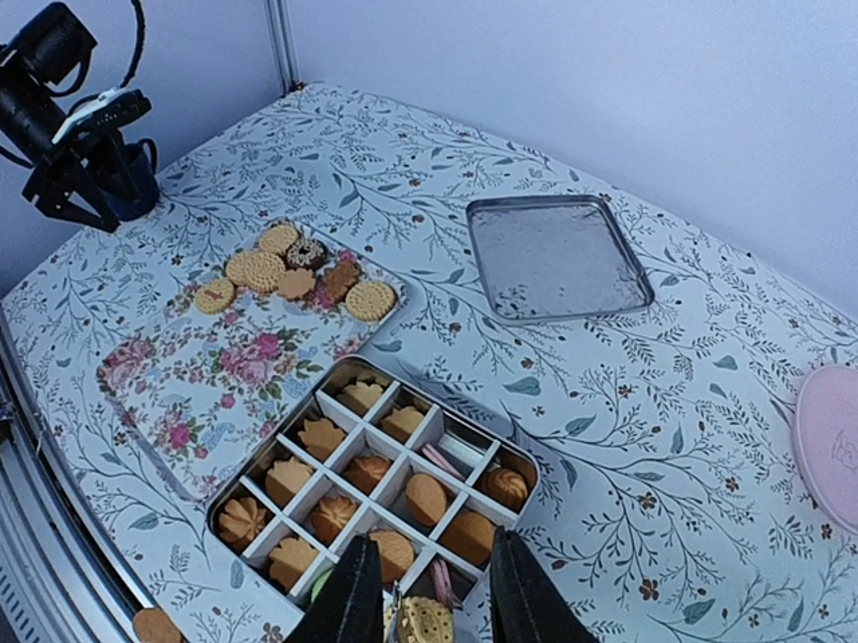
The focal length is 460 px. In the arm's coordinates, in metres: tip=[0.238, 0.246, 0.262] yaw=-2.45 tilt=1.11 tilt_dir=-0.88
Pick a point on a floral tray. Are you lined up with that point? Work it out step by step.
Floral tray: at (204, 385)
Where the gripper would land if lowered vertically: (440, 600)
Gap right in the image ~ -0.222 m
Gap up in the image ~ 0.184 m
Image right, in the arm's axes = (cos(yaw), sin(yaw)) = (cos(-2.45), sin(-2.45)) = (-0.770, -0.638)
Image up, in the arm's axes = (-sin(yaw), cos(yaw)) = (0.638, -0.770)
Move = gap right * image right + gap up * image up = -0.222 * (-0.770, -0.638) + 0.184 * (0.638, -0.770) = (0.288, 0.000) m
Goal = tip + move = (0.238, 0.246) + (0.288, 0.000) = (0.526, 0.246) m
Length of the move = sqrt(0.288**2 + 0.000**2) = 0.288 m
Lined up (within 0.02 m)? 0.288 >= 0.02, so no
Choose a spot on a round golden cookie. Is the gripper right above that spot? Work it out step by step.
Round golden cookie: at (263, 268)
Where the gripper would land if lowered vertically: (440, 600)
Gap right in the image ~ -0.180 m
Gap up in the image ~ 0.315 m
Image right, in the arm's axes = (cos(yaw), sin(yaw)) = (cos(-2.45), sin(-2.45)) = (-0.770, -0.638)
Image up, in the arm's axes = (-sin(yaw), cos(yaw)) = (0.638, -0.770)
Move = gap right * image right + gap up * image up = -0.180 * (-0.770, -0.638) + 0.315 * (0.638, -0.770) = (0.340, -0.128) m
Goal = tip + move = (0.238, 0.246) + (0.340, -0.128) = (0.578, 0.118) m
Length of the move = sqrt(0.340**2 + (-0.128)**2) = 0.363 m
Lined up (within 0.02 m)? 0.363 >= 0.02, so no
